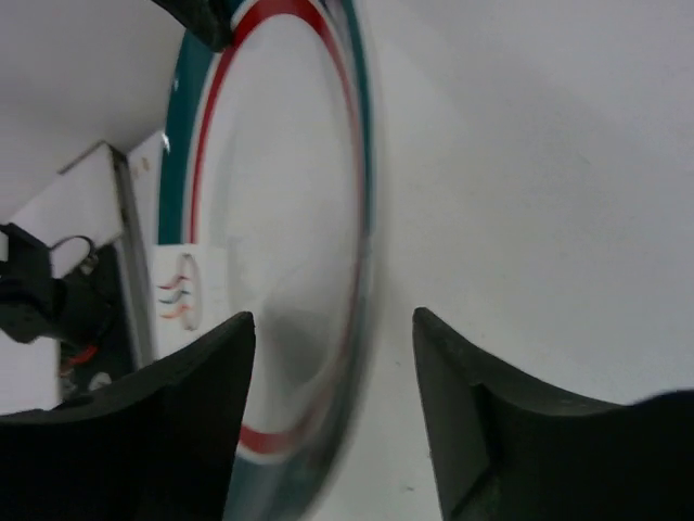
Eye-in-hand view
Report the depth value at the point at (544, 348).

The point at (544, 348) sits about 29.2 centimeters away.

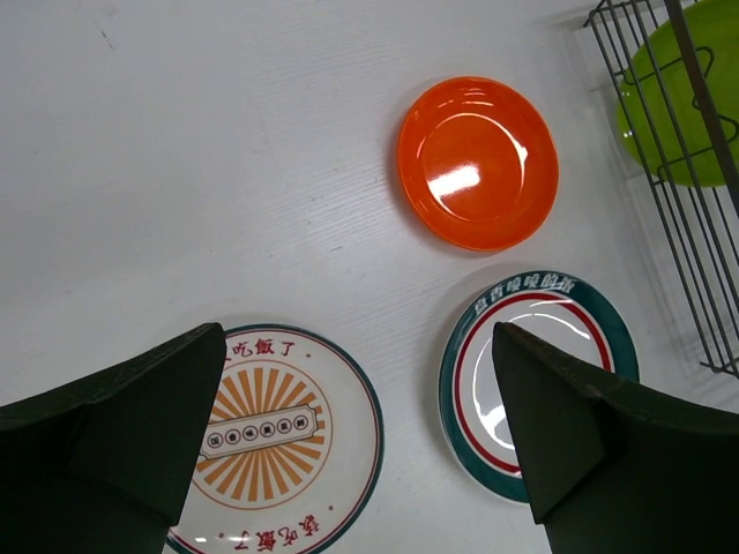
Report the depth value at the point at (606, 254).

The point at (606, 254) sits about 42.9 centimeters away.

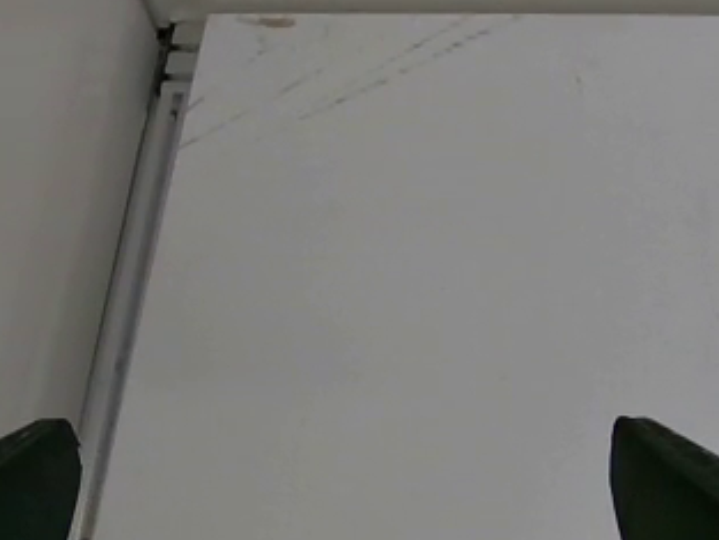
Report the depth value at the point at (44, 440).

The point at (44, 440) sits about 13.4 centimeters away.

